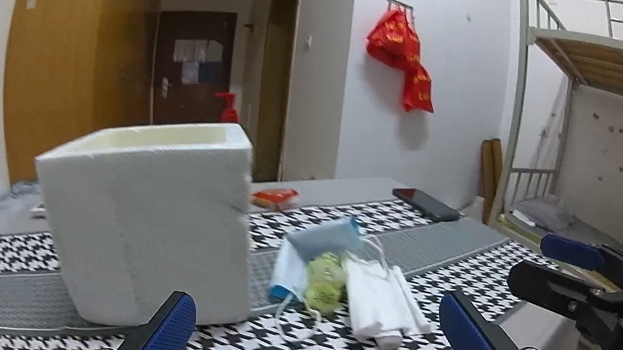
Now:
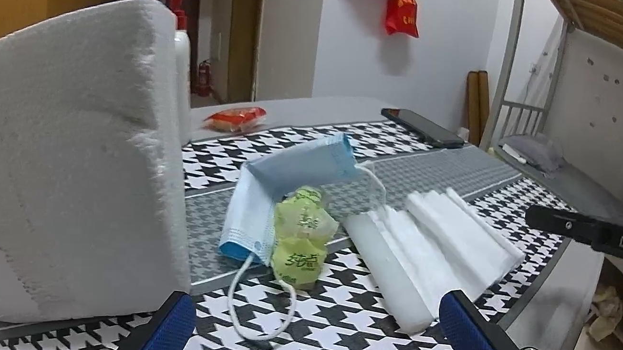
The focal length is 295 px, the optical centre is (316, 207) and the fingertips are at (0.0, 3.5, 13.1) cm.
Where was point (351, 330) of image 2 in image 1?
[354, 341]
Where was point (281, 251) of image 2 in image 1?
[311, 291]
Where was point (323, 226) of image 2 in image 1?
[339, 276]
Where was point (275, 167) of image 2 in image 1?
[307, 239]
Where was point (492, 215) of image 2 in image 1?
[471, 272]
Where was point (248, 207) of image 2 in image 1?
[288, 265]
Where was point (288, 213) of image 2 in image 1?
[317, 267]
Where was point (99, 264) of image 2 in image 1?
[198, 288]
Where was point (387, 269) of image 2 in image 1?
[380, 306]
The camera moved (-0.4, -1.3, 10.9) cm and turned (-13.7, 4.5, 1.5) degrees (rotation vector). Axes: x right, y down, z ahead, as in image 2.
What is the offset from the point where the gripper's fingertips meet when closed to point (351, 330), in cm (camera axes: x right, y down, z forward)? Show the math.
In image 1: (354, 341)
Lens distortion: too large to triangulate
Depth: about 16.1 cm
Right of the camera: about 2.0 cm
Down from the camera: about 7.2 cm
Offset = (right, down, depth) - fingertips = (2.0, 7.2, 16.1) - (0.0, 3.5, 13.1) = (2.0, 3.7, 3.0) cm
If I closed now, would that point be between the fingertips? no
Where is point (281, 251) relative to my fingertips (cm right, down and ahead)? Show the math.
In image 1: (311, 291)
Lens distortion: too large to triangulate
Depth: about 17.6 cm
Right of the camera = (x - centre x) * depth / focal length = (281 - 316) * 17.6 / 295 = -2.1 cm
Down from the camera = (y - centre y) * depth / focal length = (251 - 207) * 17.6 / 295 = 2.6 cm
Offset = (right, down, depth) - fingertips = (-2.1, 2.6, 17.6) - (0.0, 3.5, 13.1) = (-2.1, -0.9, 4.5) cm
If I closed now, would that point be between the fingertips? no
